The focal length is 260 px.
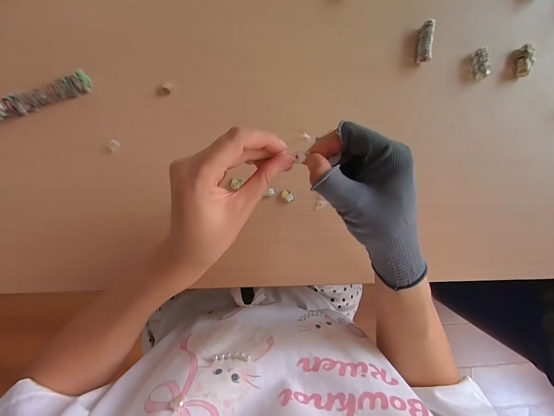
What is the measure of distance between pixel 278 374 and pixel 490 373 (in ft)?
5.446

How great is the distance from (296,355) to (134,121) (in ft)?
1.000

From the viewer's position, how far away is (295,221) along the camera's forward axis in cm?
30.5

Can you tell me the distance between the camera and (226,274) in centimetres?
29.5

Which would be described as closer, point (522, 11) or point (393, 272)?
point (393, 272)

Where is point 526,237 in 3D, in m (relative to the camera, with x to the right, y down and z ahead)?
(0.606, 0.071, 0.626)

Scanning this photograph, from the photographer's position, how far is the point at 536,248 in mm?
612

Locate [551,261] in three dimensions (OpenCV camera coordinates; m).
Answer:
(0.631, 0.122, 0.592)

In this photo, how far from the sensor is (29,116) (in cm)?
27.0

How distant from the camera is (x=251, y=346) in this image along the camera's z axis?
0.250 meters

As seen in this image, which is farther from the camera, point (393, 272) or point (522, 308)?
point (522, 308)

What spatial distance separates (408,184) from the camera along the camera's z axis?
19.2cm

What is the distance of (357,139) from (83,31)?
315 mm

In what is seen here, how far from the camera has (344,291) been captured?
1.646ft

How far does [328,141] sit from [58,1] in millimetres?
322

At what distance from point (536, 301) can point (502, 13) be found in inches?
23.27

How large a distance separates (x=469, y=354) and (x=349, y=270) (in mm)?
1400

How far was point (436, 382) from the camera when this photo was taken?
0.256 metres

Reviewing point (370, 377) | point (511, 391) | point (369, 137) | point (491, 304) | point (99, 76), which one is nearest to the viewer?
point (369, 137)

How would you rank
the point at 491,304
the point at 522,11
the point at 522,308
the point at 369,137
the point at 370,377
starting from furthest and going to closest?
the point at 491,304
the point at 522,308
the point at 522,11
the point at 370,377
the point at 369,137

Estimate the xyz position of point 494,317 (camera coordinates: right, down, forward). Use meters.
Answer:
(0.620, 0.312, 0.734)

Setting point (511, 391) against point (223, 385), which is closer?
point (223, 385)

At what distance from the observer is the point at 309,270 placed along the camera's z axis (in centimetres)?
30.1
